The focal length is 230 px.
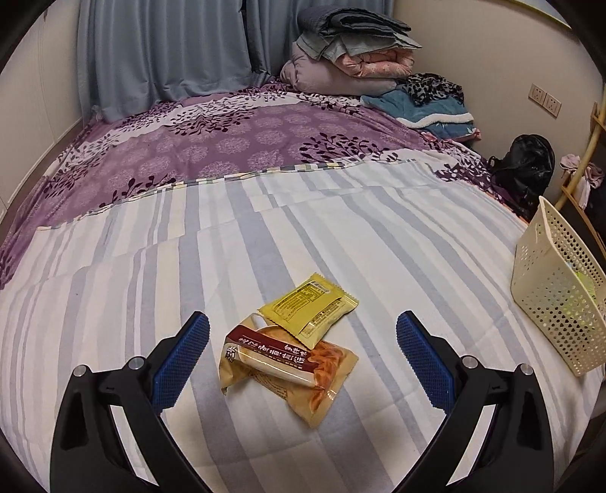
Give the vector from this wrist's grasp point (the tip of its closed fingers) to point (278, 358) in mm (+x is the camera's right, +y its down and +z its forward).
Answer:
(-14, 37, 10)

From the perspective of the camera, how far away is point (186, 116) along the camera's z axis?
73.4cm

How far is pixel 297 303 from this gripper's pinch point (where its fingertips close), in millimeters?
64

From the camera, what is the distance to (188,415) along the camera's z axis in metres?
0.134

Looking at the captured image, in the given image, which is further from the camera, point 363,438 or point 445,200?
point 445,200

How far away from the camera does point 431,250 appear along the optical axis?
273mm

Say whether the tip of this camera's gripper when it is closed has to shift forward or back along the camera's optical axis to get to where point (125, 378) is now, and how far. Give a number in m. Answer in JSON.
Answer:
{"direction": "back", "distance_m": 0.079}

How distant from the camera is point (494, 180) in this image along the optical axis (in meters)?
0.655

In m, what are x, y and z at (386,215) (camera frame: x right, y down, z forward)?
(0.127, -0.048, 0.326)

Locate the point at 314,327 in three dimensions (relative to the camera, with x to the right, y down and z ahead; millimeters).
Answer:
(11, 62, 177)

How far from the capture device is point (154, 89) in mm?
802

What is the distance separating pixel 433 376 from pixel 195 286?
0.227m

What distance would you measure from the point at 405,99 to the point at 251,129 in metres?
0.807

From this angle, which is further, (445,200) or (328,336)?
(445,200)

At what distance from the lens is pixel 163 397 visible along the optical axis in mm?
58

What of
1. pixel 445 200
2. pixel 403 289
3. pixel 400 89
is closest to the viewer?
pixel 403 289

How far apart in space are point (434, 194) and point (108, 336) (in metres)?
0.550

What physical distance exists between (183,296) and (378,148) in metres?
0.669

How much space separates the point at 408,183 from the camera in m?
0.506

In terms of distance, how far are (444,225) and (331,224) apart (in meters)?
0.186

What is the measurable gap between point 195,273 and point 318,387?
0.592 ft

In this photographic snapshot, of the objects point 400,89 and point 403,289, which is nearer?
point 403,289

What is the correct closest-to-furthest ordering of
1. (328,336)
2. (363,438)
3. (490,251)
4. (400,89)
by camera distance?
(363,438) < (328,336) < (490,251) < (400,89)

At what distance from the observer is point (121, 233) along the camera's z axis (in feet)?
1.096

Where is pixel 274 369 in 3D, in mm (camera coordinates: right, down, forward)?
(-16, 74, 130)

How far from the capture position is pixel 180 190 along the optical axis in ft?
1.401

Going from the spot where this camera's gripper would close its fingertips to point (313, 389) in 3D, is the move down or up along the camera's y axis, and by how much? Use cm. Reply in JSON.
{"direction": "down", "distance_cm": 5.3}
